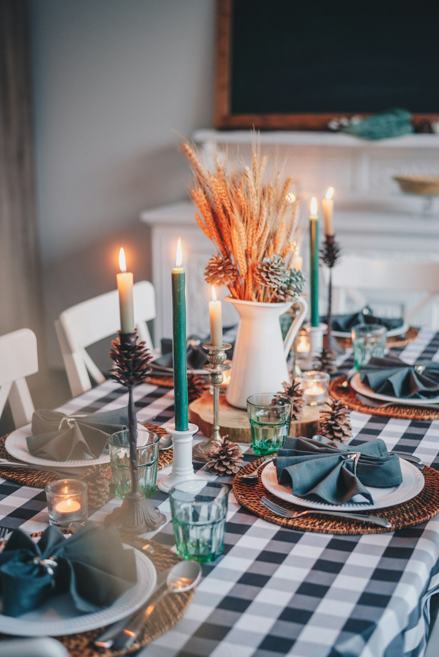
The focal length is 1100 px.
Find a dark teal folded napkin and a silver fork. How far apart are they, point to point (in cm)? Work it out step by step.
Dark teal folded napkin: at (335, 469), depth ≈ 181.3 cm
Silver fork: at (324, 513), depth ≈ 176.1 cm
Difference across the image ≈ 6.8 cm
Depth difference = 181.3 - 176.1 = 5.2 cm
Distance = √(difference across the image² + depth difference²) = √(6.8² + 5.2²) = 8.6 cm
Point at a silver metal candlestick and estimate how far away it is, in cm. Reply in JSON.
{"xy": [216, 383], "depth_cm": 192.6}
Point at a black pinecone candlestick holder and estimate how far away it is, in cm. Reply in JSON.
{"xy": [129, 378], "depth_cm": 166.5}
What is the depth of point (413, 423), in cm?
219.2
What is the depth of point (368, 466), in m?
1.825
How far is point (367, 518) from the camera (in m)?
1.725
